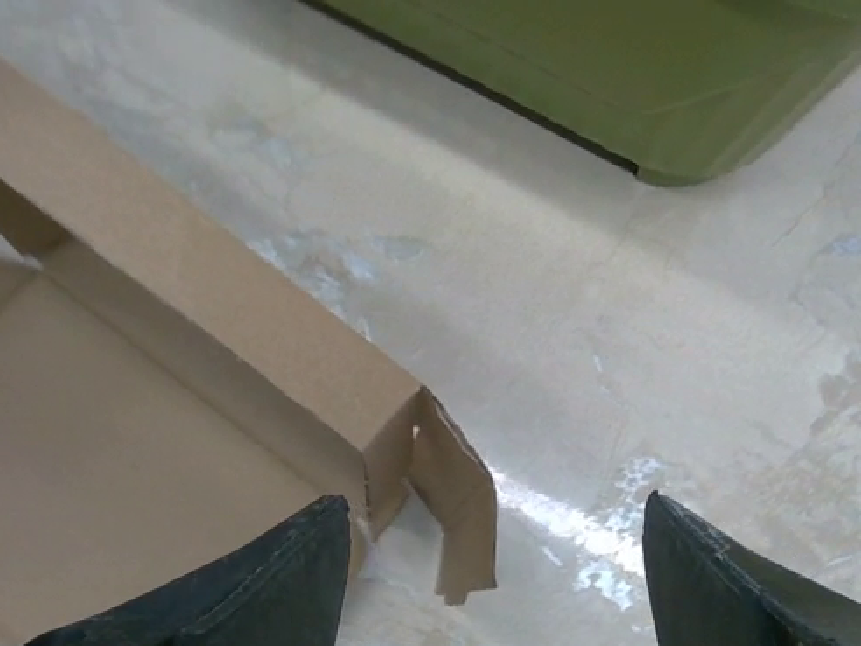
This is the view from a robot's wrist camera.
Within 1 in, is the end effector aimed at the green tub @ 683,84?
no

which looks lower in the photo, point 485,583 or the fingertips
point 485,583

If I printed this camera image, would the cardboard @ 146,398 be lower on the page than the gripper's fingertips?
no

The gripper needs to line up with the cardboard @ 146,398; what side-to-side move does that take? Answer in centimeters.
16.4 cm left

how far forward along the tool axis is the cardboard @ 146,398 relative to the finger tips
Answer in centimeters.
around 13.2 cm

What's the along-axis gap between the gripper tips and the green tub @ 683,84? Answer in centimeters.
around 19.9 cm

